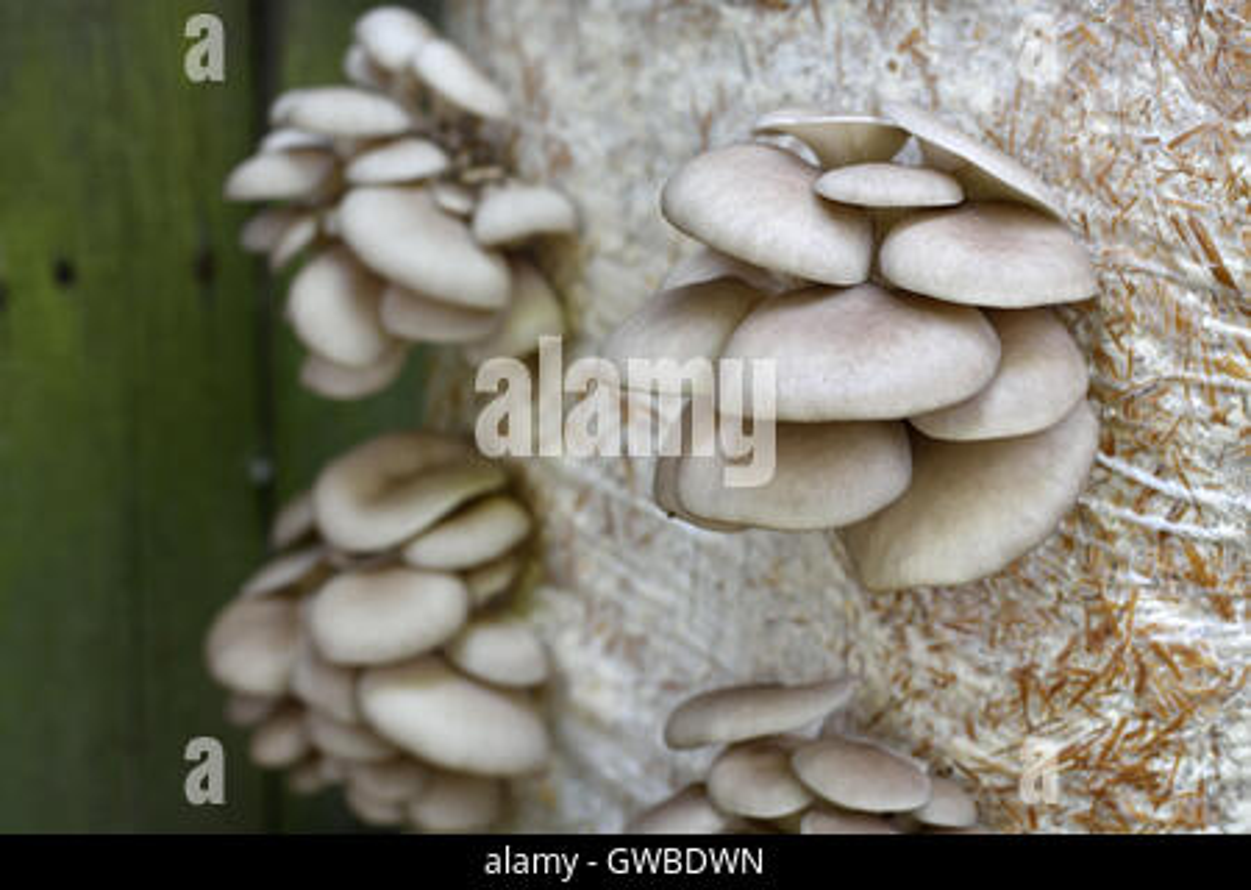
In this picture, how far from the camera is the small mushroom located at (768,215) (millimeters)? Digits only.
555
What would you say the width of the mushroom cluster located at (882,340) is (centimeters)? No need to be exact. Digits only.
13
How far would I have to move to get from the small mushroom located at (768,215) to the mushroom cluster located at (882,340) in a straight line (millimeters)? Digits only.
46
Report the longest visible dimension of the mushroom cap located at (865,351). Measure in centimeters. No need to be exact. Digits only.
7
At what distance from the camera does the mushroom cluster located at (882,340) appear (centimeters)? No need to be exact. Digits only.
55
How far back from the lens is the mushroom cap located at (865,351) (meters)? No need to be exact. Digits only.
0.54
